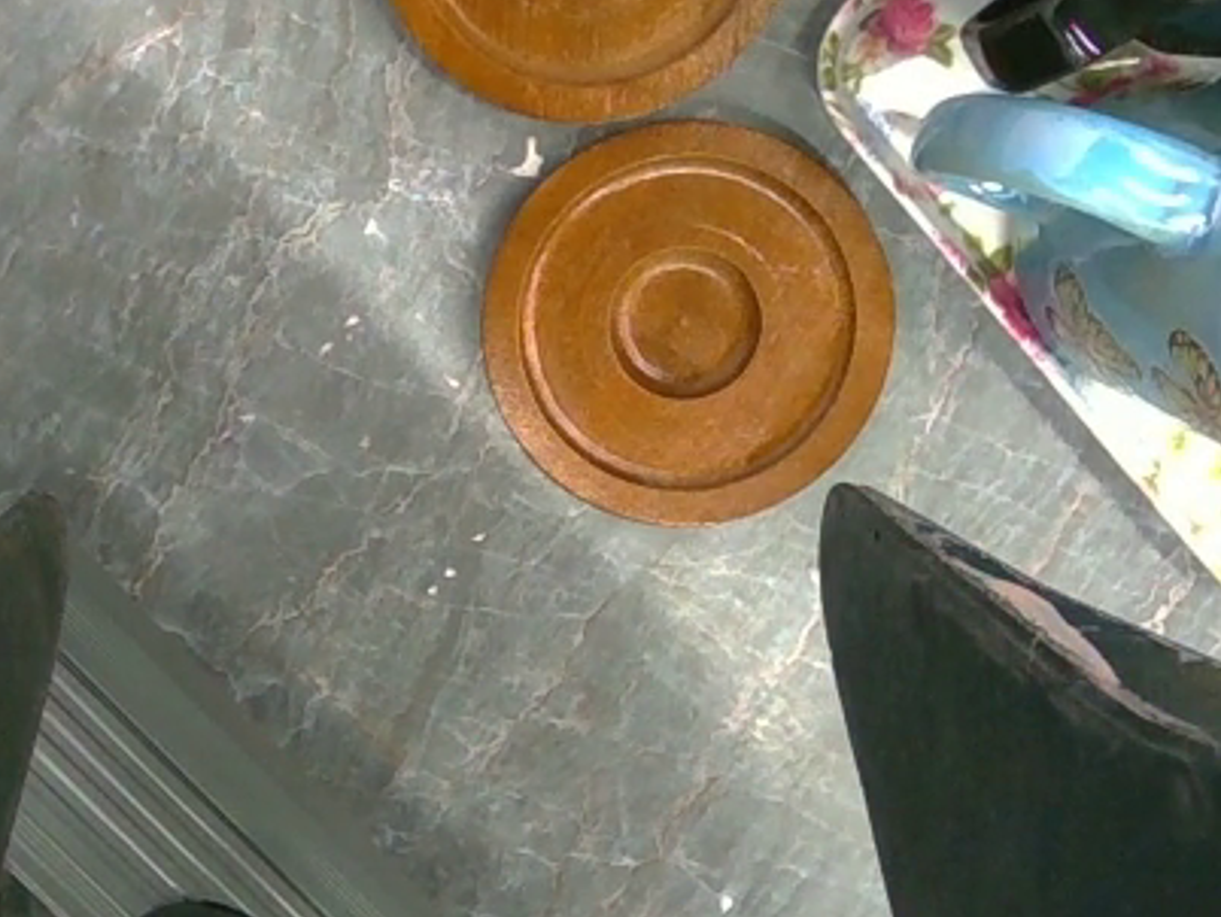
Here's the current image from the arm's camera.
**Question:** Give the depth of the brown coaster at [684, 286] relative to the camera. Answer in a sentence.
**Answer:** The brown coaster at [684, 286] sits 35.1 centimeters from the camera.

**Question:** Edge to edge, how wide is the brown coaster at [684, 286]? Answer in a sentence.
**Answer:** To grasp the brown coaster at [684, 286], the gripper must open about 10.8 centimeters.

